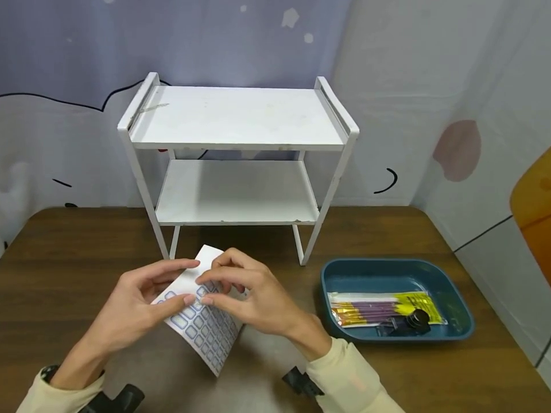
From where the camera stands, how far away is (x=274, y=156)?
2.071ft

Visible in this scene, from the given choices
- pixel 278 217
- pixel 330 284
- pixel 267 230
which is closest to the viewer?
pixel 278 217

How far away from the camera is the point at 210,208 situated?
50.1cm

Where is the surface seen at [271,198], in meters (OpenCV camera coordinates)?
(-0.008, -0.016, 0.535)

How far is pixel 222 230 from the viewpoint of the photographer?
0.683m

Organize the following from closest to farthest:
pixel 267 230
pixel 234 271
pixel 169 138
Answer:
pixel 234 271, pixel 169 138, pixel 267 230

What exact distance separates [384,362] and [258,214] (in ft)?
1.134

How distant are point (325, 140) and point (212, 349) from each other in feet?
1.130

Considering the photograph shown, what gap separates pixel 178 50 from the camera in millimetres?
451

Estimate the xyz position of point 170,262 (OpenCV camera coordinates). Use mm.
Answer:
(-120, 71, 312)

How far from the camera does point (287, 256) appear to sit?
2.128 ft

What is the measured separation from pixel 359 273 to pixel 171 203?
41.9 cm

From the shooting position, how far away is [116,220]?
2.171ft

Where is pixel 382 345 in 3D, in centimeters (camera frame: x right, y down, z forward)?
(18.6, 26.9, 51.1)

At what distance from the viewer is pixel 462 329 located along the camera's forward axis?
53.1 centimetres

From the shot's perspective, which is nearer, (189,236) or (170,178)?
(170,178)

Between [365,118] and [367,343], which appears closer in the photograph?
[367,343]

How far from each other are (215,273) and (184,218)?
0.194 metres

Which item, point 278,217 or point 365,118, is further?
point 365,118

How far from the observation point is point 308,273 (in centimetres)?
61.8

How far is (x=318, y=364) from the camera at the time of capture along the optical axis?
315mm

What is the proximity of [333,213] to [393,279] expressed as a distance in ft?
0.760

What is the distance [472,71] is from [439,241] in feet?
1.342
